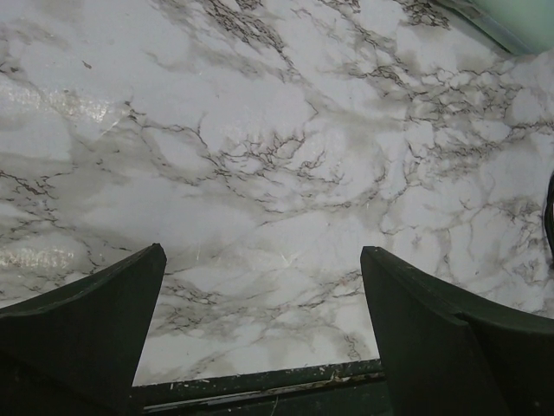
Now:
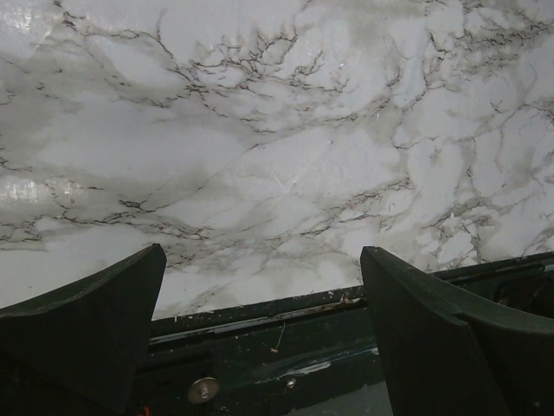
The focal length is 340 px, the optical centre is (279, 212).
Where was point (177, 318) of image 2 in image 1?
[173, 385]
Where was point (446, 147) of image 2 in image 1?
[425, 235]
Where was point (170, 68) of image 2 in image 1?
[204, 155]
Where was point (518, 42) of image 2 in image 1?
[477, 155]
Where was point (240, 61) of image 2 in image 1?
[259, 154]
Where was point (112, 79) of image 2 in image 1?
[156, 160]
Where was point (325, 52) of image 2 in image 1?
[326, 152]
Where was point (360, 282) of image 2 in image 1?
[351, 359]
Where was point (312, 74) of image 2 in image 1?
[315, 168]
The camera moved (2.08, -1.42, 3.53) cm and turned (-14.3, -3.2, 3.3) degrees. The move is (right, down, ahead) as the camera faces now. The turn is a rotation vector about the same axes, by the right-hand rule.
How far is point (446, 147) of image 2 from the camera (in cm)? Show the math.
In image 1: (425, 235)
Lens distortion: small
With the camera's turn undone = (425, 235) rotated by (14.3, 3.2, -3.3) degrees = (450, 139)
Parallax in y = 139 − 147 = -8 px, too small to triangulate
Estimated depth ≈ 34.2 cm
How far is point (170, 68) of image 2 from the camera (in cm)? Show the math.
In image 1: (204, 155)
Lens distortion: small
With the camera's turn undone = (204, 155) rotated by (14.3, 3.2, -3.3) degrees = (213, 68)
Parallax in x = 213 − 170 = 43 px
Pixels from centre = 213 − 279 = -66 px
Depth = (focal length × move right − pixels from centre × move ahead) / parallax = (340 × 2.08 − (-66) × 3.53) / 43 = (707.2 − (-232.98)) / 43 = 940.18 / 43 = 21.9 cm
